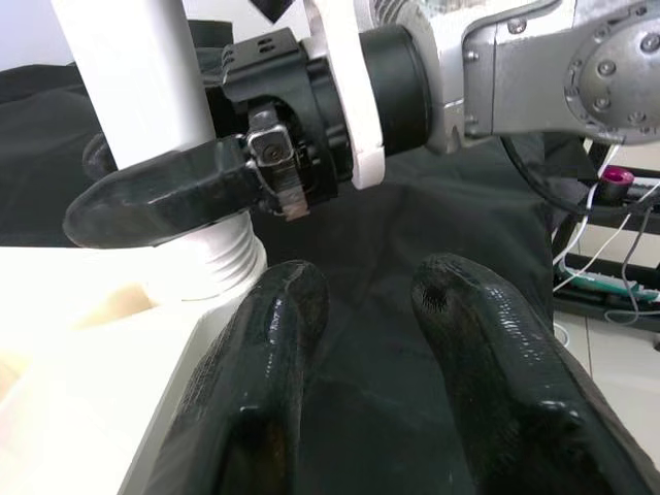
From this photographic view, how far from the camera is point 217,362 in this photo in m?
0.06

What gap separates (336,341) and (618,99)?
147 mm

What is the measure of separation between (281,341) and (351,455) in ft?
0.39

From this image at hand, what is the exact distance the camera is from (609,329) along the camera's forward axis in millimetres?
920

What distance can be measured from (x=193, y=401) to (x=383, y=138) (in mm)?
100

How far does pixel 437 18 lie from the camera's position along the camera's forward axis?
0.12 meters

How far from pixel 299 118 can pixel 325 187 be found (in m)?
0.02

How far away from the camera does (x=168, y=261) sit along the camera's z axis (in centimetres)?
14.9

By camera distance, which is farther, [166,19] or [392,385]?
[392,385]

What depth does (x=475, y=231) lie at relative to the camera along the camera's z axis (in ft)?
0.86

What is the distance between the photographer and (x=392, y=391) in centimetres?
18.2

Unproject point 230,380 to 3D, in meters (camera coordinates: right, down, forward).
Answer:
(-0.015, 0.019, 0.060)

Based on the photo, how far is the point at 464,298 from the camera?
74mm

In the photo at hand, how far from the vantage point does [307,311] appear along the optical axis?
0.08 m

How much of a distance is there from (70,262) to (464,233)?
0.21 meters

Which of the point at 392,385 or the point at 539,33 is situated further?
the point at 392,385

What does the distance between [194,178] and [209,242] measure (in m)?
0.03

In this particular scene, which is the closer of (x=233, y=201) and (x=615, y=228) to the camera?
(x=233, y=201)

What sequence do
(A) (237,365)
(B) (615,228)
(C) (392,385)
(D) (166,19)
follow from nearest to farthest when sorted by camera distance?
1. (A) (237,365)
2. (D) (166,19)
3. (C) (392,385)
4. (B) (615,228)

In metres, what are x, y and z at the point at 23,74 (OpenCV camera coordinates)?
(-0.357, -0.199, 0.479)

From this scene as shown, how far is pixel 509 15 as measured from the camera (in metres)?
0.12

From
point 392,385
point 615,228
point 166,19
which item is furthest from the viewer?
point 615,228

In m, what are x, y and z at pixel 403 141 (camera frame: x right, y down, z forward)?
(0.023, -0.035, 0.140)
